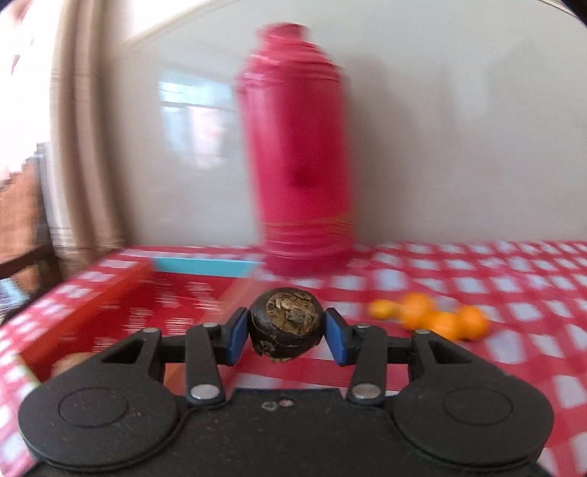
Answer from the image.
Taking 0.19m as the threshold, is point 224,297 beyond it from the camera?
yep
Camera distance of point 238,57?
I'd estimate 0.42m.
How far back from the lens is point 261,215?
Its depth is about 0.38m.
How much distance lies between point 349,253 and point 305,257, point to point?
Best guess: 0.07m.
